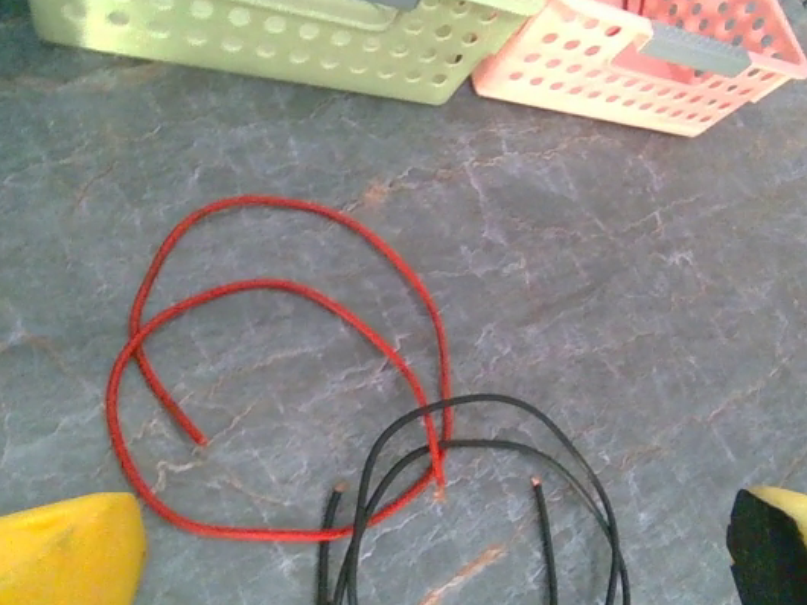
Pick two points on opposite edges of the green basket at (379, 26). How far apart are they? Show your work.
Actual size ≈ 20.0 cm
Edges: (32, 17), (526, 17)
Apparent size = 526 − 32 = 494 px
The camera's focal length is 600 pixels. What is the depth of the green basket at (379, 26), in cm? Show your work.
Depth = focal length × actual size / apparent size = 600 × 20.0 / 494 = 24.3 cm
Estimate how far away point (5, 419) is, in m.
0.189
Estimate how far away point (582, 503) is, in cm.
27.3
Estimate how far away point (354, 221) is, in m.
0.274
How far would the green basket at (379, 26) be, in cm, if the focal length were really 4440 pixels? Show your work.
Depth = focal length × actual size / apparent size = 4440 × 20.0 / 494 = 179.8 cm
